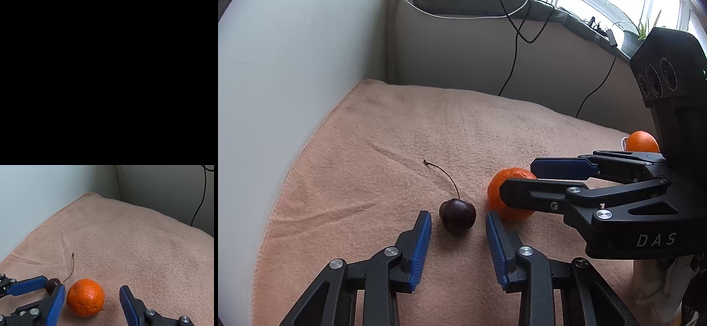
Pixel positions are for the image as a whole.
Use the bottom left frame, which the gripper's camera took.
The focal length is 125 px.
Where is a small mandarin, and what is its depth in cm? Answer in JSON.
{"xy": [85, 298], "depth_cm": 11.0}
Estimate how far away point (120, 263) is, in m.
0.157
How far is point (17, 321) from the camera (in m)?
0.067
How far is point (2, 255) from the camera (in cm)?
21.2
